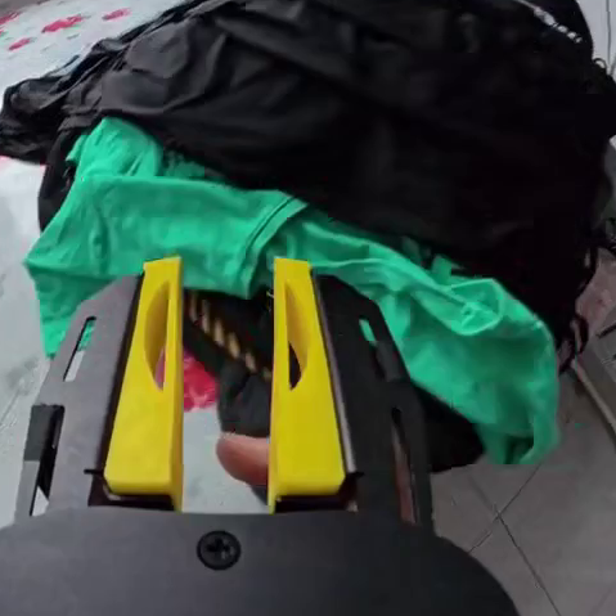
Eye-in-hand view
- the point at column 232, row 17 depth from viewpoint: 323 millimeters
- depth order the point at column 211, row 193 vs the point at column 7, row 257 - farther: the point at column 7, row 257
- depth at the point at column 212, row 197: 341 millimeters
- depth to the point at column 252, row 261: 335 millimeters
